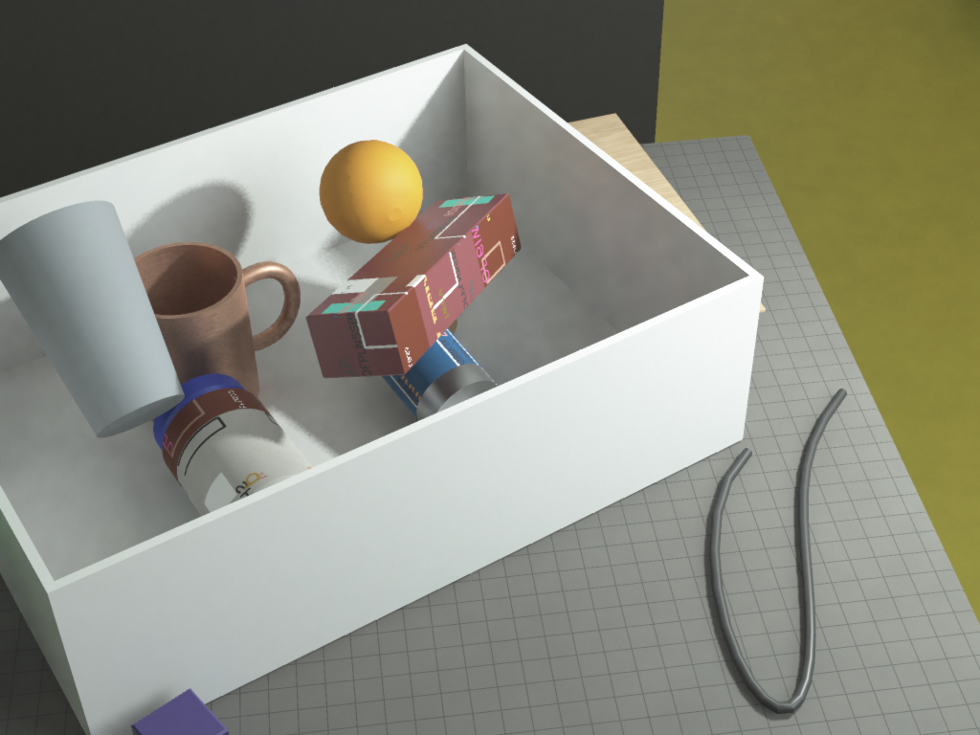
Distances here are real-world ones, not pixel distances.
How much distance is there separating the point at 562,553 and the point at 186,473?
0.207m

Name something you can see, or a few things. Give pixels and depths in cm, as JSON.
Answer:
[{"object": "cup", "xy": [91, 315], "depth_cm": 80.1}]

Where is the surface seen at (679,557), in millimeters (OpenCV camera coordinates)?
(103, 103, 838)

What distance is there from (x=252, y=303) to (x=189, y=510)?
0.184 m

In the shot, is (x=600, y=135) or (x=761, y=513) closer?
(x=761, y=513)

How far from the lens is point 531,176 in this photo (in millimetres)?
996

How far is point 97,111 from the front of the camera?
1440 millimetres

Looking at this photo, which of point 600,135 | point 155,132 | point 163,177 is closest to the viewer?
point 163,177

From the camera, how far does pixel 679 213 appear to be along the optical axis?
86.9 cm

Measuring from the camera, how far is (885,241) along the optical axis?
2550mm

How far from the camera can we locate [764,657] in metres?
0.786

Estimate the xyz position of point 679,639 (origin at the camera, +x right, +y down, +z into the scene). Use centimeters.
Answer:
(9.7, 14.0, 79.5)

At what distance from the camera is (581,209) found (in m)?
0.956

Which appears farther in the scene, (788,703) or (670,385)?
(670,385)

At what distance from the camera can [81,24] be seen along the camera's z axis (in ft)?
4.529

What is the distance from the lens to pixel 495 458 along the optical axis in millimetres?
785

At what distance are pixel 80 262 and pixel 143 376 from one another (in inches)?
2.65

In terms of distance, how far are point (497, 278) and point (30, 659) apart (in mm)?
390
